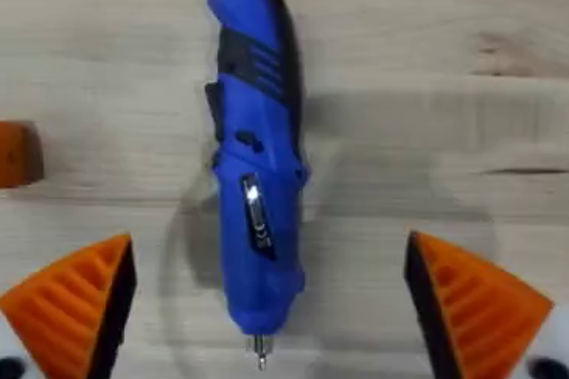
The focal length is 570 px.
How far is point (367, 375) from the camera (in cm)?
37.2
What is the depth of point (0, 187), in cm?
32.0
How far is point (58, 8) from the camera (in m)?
0.351
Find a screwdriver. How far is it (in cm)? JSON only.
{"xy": [255, 166], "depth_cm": 31.8}
